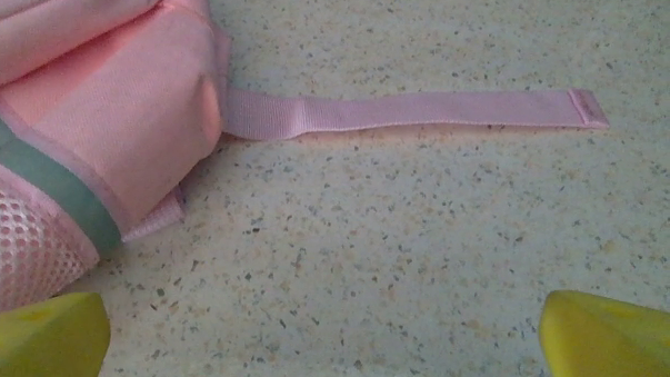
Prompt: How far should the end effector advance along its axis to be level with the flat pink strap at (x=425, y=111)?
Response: around 0.147 m

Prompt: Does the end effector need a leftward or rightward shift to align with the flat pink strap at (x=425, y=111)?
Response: right

